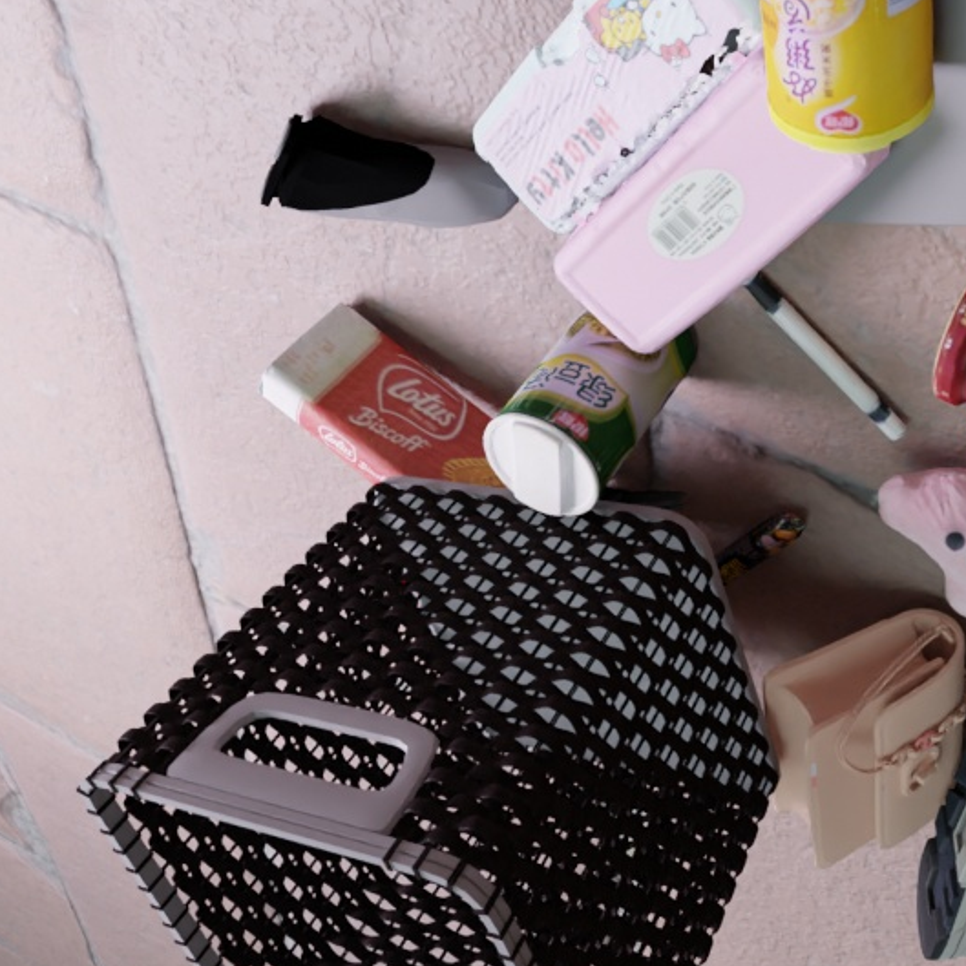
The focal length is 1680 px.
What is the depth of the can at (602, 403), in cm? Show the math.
Edges: (689, 327), (556, 516)
Physical span ≈ 12.2 cm
Span in the image = √((689 - 556)² + (516 - 327)²) = 231 px
Distance = focal length · physical span / span in the image = 1680 · 12.2 / 231 = 88.7 cm
